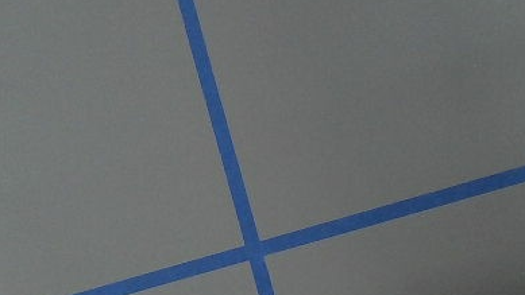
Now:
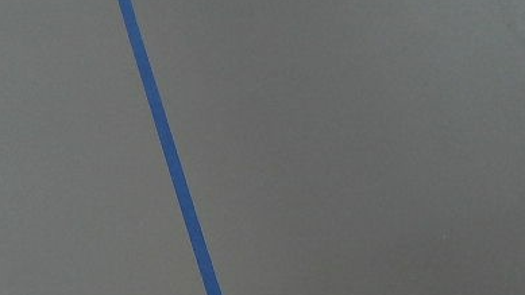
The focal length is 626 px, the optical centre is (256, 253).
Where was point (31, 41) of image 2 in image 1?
out of view
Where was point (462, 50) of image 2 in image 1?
out of view
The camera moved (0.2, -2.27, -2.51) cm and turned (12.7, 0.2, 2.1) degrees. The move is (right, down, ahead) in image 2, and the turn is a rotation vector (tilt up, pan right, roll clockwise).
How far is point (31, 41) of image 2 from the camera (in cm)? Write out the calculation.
Same point in image 1: out of view, so can't triangulate
Estimated depth ≈ 51.8 cm
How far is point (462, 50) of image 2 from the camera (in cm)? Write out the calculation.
Same point in image 1: out of view, so can't triangulate
Estimated depth ≈ 48.0 cm
